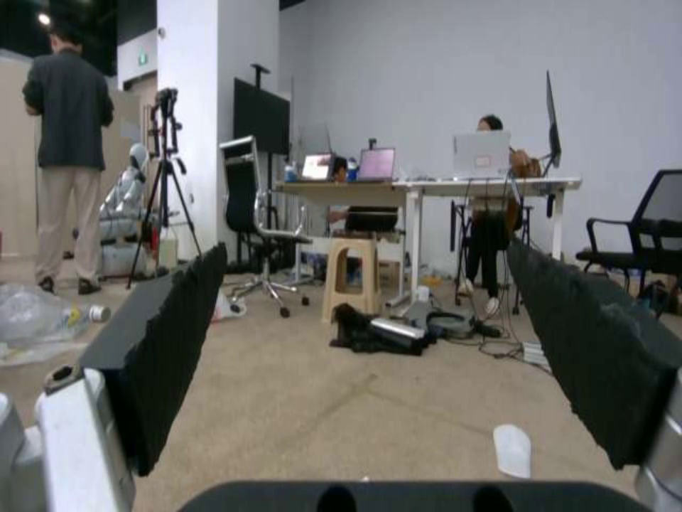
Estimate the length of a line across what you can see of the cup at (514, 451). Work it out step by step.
True size ≈ 11.0 cm
Edge pixels: (495, 451), (531, 451)
Apparent size = 531 − 495 = 36 px
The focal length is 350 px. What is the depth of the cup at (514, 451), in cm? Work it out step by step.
Distance from the camera = focal length × true size / apparent size = 350 × 11.0 / 36 = 106.9 cm
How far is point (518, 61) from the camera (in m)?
3.936
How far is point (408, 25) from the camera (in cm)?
462.8
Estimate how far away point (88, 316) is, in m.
1.985
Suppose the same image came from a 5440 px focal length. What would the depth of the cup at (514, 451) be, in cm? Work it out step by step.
Distance from the camera = focal length × true size / apparent size = 5440 × 11.0 / 36 = 1662.2 cm
